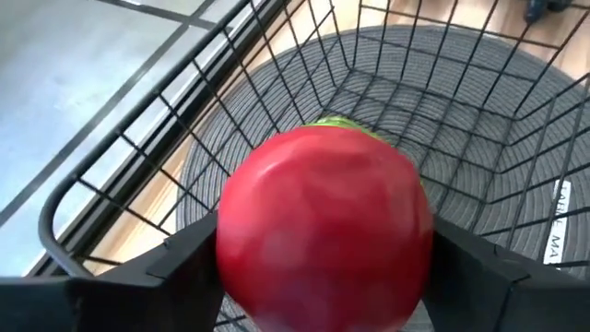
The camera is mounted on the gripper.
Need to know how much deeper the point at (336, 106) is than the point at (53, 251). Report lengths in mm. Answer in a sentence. Depth-wise, the point at (336, 106) exceeds the point at (53, 251) by 173 millimetres.
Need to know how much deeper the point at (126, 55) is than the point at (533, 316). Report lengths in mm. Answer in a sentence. Depth-wise, the point at (126, 55) exceeds the point at (533, 316) by 1780 millimetres.
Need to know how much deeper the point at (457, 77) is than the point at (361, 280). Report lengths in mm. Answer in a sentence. Depth-wise, the point at (457, 77) exceeds the point at (361, 280) by 208 millimetres.
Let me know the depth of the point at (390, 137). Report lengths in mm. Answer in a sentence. The point at (390, 137) appears at a camera distance of 262 millimetres.
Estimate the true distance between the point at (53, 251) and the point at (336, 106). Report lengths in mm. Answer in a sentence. The distance of the point at (53, 251) from the point at (336, 106) is about 237 millimetres.
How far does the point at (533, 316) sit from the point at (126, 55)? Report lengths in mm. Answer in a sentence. Between the point at (126, 55) and the point at (533, 316), the distance is 2217 millimetres.
